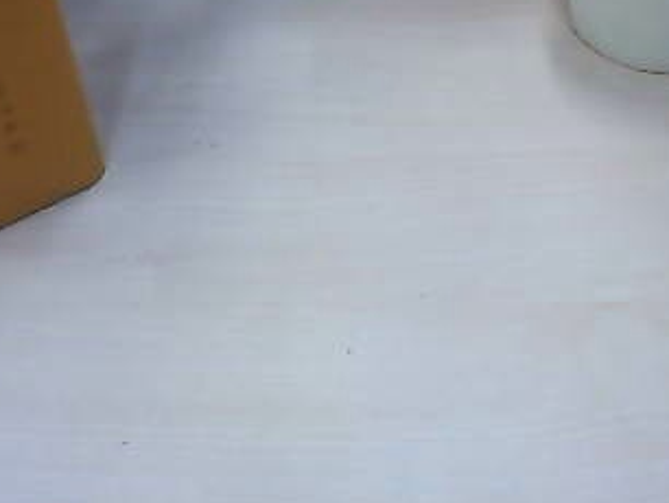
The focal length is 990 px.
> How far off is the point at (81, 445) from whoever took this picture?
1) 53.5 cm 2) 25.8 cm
2
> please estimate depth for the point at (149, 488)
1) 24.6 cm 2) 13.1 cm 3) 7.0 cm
1
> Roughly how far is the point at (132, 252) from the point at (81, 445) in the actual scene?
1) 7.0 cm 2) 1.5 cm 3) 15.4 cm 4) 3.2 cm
1
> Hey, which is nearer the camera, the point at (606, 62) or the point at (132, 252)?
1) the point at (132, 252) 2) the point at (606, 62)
1
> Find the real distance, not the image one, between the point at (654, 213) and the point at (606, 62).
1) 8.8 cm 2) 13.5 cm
1
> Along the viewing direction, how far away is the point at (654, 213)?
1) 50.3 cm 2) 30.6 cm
2
